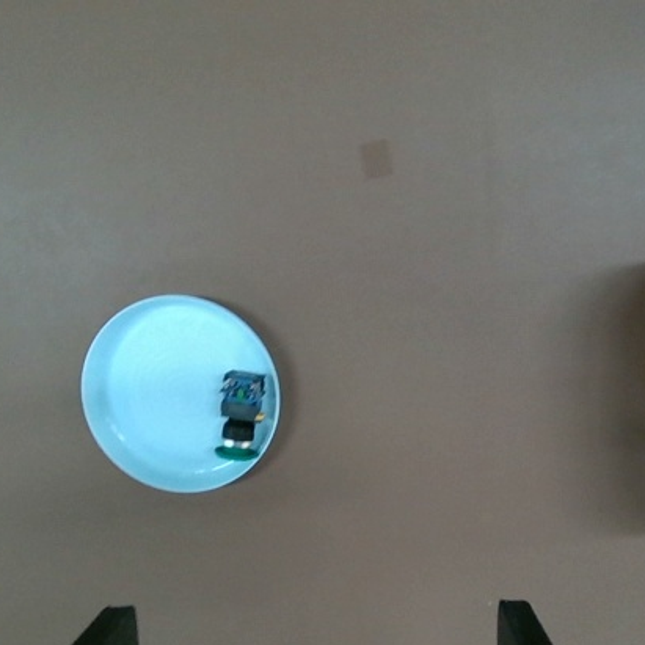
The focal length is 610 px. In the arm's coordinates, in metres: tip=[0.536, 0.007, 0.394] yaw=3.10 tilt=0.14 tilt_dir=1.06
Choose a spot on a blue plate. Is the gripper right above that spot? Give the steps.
Blue plate: at (157, 361)
Spot straight below the gripper: (376, 358)
Gap right in the image ≈ -0.203 m
Gap up in the image ≈ 0.000 m
Image right, in the arm's axes = (cos(yaw), sin(yaw)) = (cos(3.10), sin(3.10)) = (-0.999, 0.042)
Image up, in the arm's axes = (-sin(yaw), cos(yaw)) = (-0.042, -0.999)
Move = gap right · image right + gap up · image up = -0.203 · (-0.999, 0.042) + 0.000 · (-0.042, -0.999) = (0.203, -0.009) m
Goal = tip + move = (0.536, 0.007) + (0.203, -0.009) = (0.739, -0.002) m
Length of the move = √(0.203² + (-0.009)²) = 0.203 m
Lined up (within 0.02 m)? 0.203 ≥ 0.02, so no
